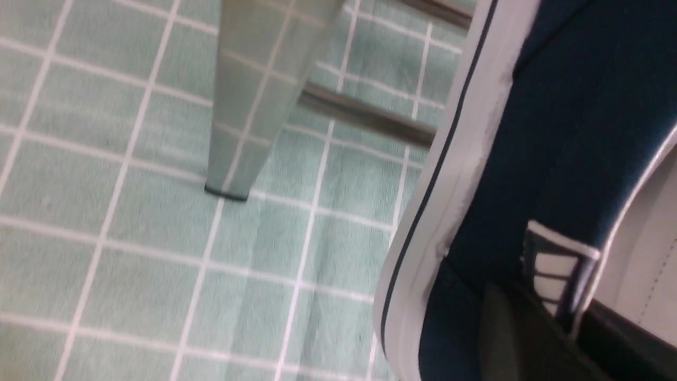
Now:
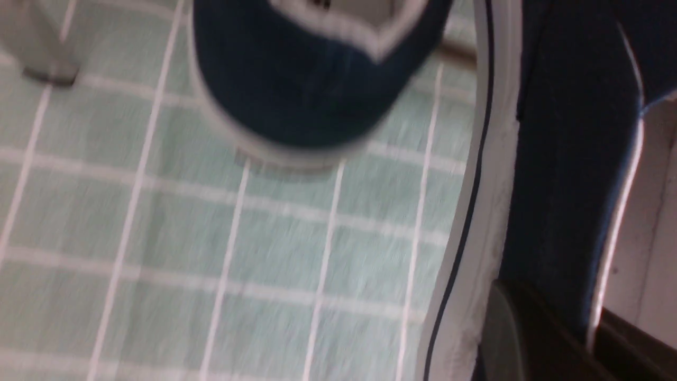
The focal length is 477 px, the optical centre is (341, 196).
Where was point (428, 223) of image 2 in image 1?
hidden
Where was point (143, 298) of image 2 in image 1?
out of view
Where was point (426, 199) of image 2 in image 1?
hidden
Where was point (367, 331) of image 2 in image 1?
out of view
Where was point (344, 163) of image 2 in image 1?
hidden
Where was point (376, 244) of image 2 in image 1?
hidden
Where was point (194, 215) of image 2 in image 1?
[341, 321]
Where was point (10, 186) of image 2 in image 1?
[187, 292]
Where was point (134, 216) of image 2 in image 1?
[290, 321]
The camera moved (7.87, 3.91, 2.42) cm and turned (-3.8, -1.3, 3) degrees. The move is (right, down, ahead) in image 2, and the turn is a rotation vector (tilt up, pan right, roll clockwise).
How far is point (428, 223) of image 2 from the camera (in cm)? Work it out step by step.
In image 1: hidden, so can't triangulate
Estimated depth ≈ 26.0 cm
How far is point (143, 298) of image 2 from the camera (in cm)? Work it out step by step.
In image 1: out of view, so can't triangulate
Estimated depth ≈ 21.8 cm
